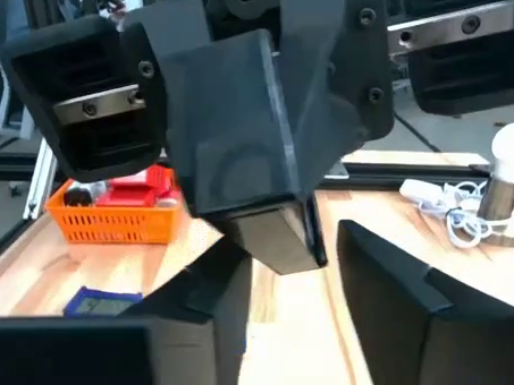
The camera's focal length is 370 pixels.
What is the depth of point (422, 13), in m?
0.125
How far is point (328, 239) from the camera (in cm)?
49.1
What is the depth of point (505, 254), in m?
0.471
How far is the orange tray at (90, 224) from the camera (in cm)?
43.0
